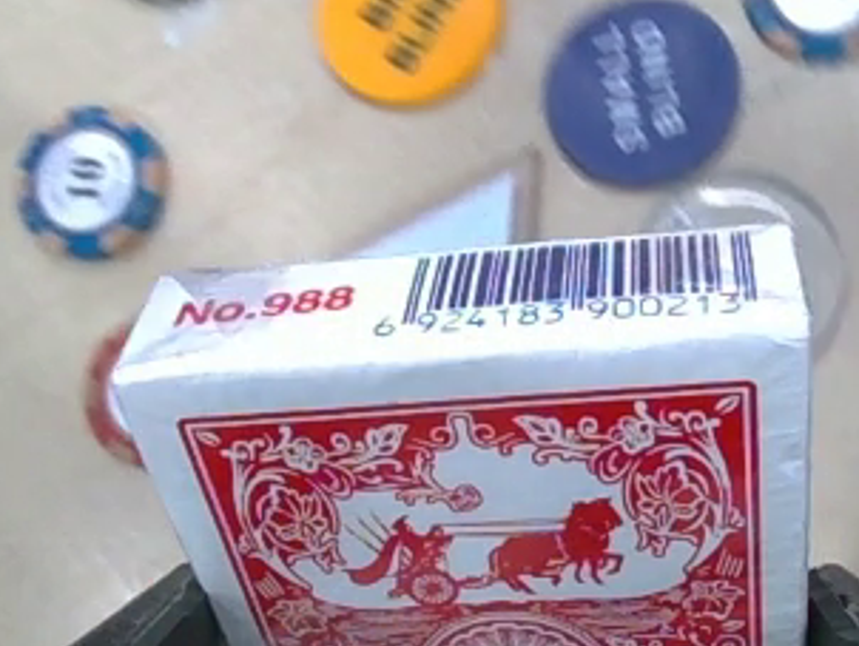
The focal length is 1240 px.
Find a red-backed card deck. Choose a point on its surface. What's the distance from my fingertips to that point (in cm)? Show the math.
Where the fingertips would meet: pixel (516, 587), depth ≈ 15.0 cm
Red-backed card deck: pixel (476, 439), depth ≈ 11.4 cm
Ahead = object depth - fingertip depth = 11.4 - 15.0 = -3.6 cm
Right of the fingertips ≈ -0.3 cm
Down from the fingertips ≈ -1.7 cm
Straight-line distance = √(ahead² + right² + down²) = √((-3.6)² + (-0.3)² + (-1.7)²) = 4.0 cm
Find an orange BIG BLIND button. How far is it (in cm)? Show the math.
Location: (411, 21)
Edges: (319, 14), (502, 14)
Span in the image = 502 - 319 = 183 px
True span ≈ 4.7 cm
Distance = focal length · true span / span in the image = 1240 · 4.7 / 183 = 31.8 cm
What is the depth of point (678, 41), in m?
0.30
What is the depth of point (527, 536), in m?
0.12
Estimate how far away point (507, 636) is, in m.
0.13
